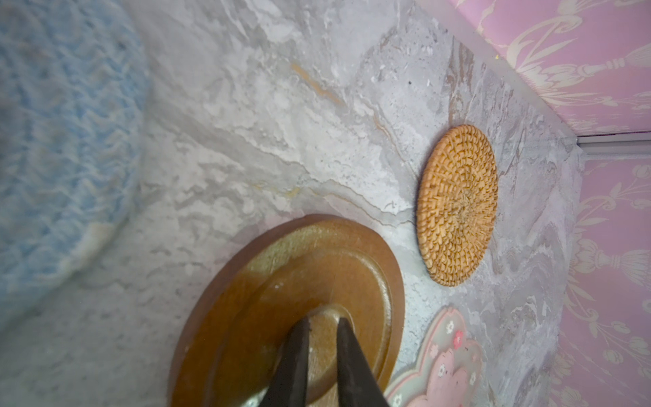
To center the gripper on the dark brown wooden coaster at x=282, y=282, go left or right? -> left
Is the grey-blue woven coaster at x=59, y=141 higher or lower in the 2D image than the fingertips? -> higher
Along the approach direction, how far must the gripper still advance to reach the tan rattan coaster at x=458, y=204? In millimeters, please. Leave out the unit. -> 79
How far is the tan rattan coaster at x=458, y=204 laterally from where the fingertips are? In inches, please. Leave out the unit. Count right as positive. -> +3.8
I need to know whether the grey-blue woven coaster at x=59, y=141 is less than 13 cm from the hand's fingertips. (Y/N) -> Y
